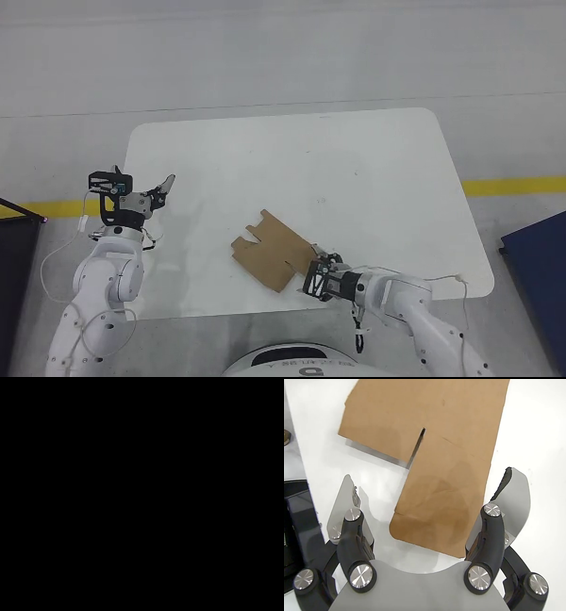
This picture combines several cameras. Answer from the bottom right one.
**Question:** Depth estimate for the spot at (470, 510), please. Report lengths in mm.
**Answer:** 165 millimeters

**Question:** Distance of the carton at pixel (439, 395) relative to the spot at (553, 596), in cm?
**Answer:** 24.8 centimeters

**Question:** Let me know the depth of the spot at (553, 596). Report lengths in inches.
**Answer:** 6.9 inches

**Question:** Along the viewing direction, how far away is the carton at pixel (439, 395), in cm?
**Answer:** 16.6 centimeters

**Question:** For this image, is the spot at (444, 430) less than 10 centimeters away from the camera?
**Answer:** No

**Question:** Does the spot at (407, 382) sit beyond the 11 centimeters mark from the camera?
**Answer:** Yes

